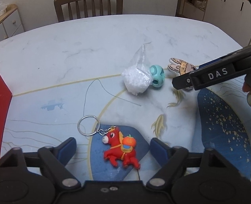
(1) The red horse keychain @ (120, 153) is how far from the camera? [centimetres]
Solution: approx. 14.7 centimeters
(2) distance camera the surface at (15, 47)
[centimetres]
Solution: approx. 31.0 centimeters
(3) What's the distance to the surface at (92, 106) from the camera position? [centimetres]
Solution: approx. 20.1 centimeters
